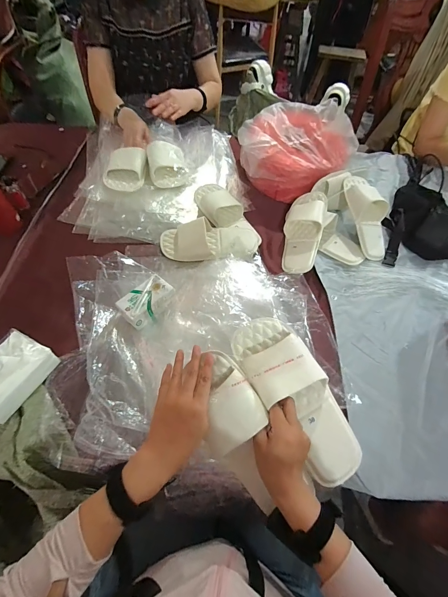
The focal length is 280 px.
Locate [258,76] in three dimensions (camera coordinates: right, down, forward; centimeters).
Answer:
(13.8, -89.5, 112.4)

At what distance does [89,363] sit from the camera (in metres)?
0.51

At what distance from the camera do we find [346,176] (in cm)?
72.6

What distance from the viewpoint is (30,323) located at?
57.6 centimetres

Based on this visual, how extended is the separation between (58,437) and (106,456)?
0.293ft

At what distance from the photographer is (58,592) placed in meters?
0.28

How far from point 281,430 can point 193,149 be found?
79.8cm

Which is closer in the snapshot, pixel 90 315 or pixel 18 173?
pixel 90 315

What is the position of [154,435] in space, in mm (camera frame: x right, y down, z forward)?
(-88, 173, 352)

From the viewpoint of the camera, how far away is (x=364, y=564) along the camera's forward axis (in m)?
0.33

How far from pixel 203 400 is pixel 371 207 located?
0.61 meters

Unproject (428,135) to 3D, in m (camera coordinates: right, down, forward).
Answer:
(0.653, -0.519, 0.888)

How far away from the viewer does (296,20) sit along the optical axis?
5.998ft

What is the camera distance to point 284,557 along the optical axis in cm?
43.7

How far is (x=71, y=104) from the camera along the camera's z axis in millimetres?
1555

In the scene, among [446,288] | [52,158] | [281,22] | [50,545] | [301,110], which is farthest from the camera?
[281,22]

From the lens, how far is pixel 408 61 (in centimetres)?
104.6

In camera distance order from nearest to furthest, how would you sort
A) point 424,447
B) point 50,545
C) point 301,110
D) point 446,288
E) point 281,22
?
point 50,545
point 424,447
point 446,288
point 301,110
point 281,22

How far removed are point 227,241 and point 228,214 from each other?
3.19 inches

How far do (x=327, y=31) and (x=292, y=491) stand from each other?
2507mm

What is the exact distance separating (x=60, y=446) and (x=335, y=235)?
73.6 centimetres

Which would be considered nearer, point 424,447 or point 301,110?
point 424,447

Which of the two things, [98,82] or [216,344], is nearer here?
[216,344]
